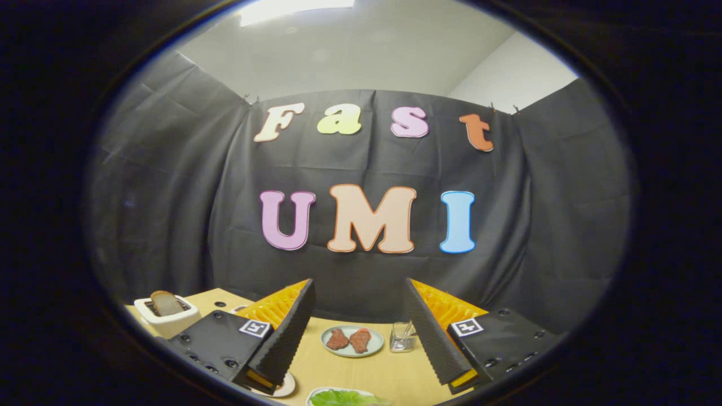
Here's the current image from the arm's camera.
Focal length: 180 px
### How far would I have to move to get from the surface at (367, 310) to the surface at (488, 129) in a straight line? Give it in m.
1.203 m

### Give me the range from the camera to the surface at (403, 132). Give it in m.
0.774 m

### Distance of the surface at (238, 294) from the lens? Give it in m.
0.682 m

